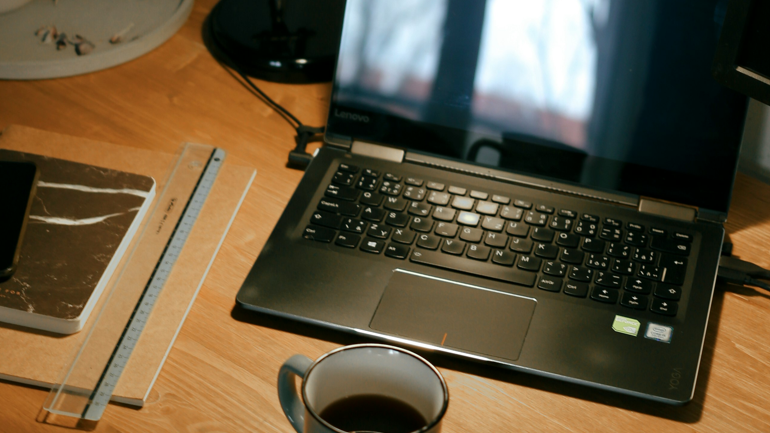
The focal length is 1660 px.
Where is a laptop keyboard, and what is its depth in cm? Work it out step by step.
Pixel: (504, 236)
Edge pixels: (320, 200), (685, 272)
Size in the image = √((685 − 320)² + (272 − 200)²) = 372 px
Physical size ≈ 28.6 cm
Depth = focal length × physical size ÷ size in the image = 1660 × 28.6 ÷ 372 = 127.6 cm
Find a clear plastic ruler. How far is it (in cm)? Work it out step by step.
Pixel: (154, 287)
Edge pixels: (75, 425), (223, 153)
Size in the image = √((223 − 75)² + (425 − 153)²) = 310 px
Physical size ≈ 23.1 cm
Depth = focal length × physical size ÷ size in the image = 1660 × 23.1 ÷ 310 = 123.7 cm
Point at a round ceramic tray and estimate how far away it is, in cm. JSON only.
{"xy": [41, 22], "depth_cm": 153.9}
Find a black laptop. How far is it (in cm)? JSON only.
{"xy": [520, 141], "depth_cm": 135.6}
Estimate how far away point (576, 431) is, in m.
1.14
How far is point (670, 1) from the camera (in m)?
1.31
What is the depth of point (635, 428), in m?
1.15
